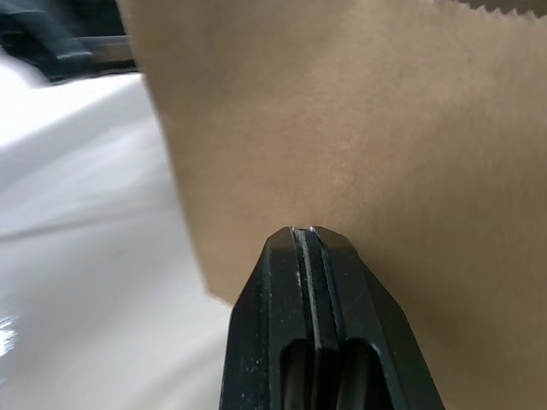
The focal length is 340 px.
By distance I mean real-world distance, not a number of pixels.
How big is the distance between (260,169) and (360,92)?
3.8cm

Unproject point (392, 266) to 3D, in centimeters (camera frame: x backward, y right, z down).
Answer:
(-8.6, 3.2, 1.6)

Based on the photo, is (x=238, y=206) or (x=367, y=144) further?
(x=238, y=206)

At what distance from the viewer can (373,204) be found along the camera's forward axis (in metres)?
0.08

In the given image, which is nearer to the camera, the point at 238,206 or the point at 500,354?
the point at 500,354

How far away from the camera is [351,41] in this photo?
0.07 m

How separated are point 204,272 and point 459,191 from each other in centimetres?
11.3

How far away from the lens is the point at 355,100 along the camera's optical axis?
2.91 inches

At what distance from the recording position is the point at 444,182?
0.229 ft

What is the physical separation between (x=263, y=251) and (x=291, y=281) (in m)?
0.01

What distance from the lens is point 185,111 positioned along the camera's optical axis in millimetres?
100

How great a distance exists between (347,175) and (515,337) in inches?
2.07

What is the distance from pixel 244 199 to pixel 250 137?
2.2 cm

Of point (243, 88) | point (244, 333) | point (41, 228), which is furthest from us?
point (41, 228)

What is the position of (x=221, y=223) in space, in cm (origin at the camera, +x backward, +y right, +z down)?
(-12.0, -1.7, 0.6)

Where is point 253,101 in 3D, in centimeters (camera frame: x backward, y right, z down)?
(-8.8, -0.4, -2.8)

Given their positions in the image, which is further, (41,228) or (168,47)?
(41,228)

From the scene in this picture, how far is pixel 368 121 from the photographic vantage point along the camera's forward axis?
75mm

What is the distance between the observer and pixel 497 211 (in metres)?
0.07

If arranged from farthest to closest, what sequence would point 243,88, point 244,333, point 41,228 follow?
point 41,228 > point 243,88 > point 244,333

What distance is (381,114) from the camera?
7.2cm

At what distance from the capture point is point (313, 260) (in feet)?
0.24

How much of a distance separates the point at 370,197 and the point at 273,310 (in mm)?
39
